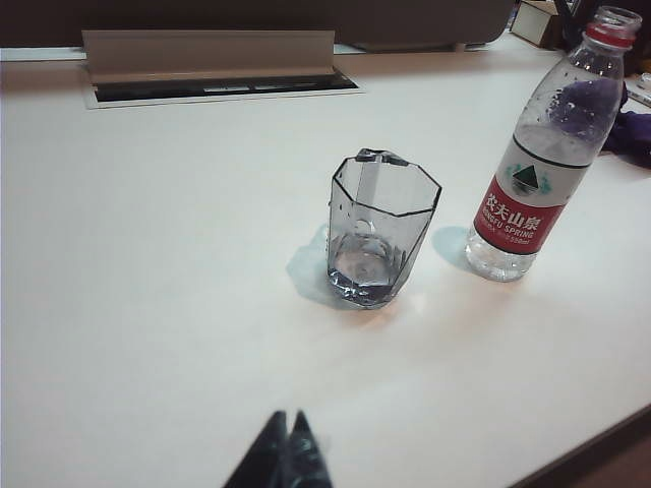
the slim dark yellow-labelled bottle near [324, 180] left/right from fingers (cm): no slim dark yellow-labelled bottle in this image
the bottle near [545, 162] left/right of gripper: right
